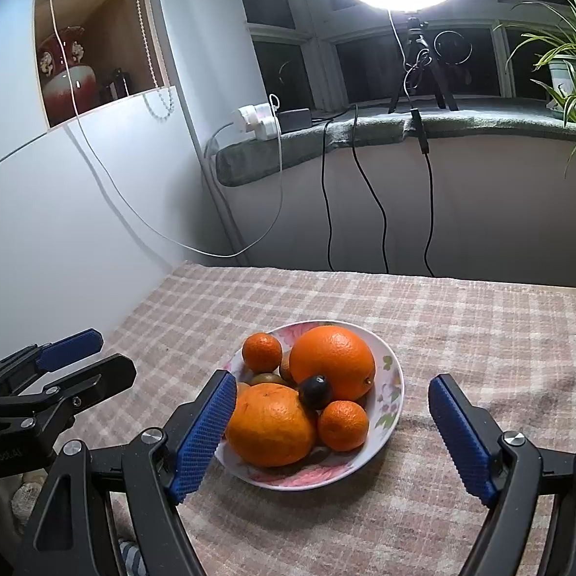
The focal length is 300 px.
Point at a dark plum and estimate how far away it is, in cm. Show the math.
Position in the image: (314, 391)
Endpoints: (300, 401), (330, 386)
Span in the image = sqrt((330 - 300)^2 + (401 - 386)^2) = 34 px
Actual span ≈ 2.4 cm
Distance = focal length * actual span / span in the image = 300 * 2.4 / 34 = 21.2 cm
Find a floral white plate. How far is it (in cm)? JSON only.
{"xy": [392, 379], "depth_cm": 24.0}
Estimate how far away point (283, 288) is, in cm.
43.9
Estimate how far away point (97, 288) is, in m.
0.43
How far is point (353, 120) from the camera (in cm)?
42.9
